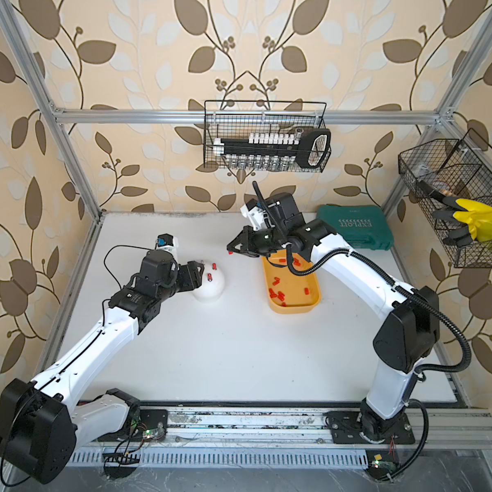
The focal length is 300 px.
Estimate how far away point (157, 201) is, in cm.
122.4
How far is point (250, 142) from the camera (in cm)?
83.7
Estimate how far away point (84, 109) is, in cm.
93.6
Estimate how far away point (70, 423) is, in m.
0.417
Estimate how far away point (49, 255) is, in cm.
96.5
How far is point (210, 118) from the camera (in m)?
0.925
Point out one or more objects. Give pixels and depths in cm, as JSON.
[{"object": "socket set rail black", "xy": [310, 148], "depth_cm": 85.5}, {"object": "aluminium base rail", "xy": [191, 438], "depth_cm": 73.6}, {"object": "green plastic tool case", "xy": [363, 226], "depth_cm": 111.9}]
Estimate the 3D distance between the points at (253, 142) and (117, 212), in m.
0.675
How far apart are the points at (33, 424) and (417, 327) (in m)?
0.616
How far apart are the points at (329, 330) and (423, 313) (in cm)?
40.6
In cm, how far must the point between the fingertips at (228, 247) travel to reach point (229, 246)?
1.4
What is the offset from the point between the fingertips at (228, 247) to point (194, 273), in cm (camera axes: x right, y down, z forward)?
-8.3, 6.1, -8.3
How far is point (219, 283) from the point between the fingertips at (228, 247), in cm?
15.2
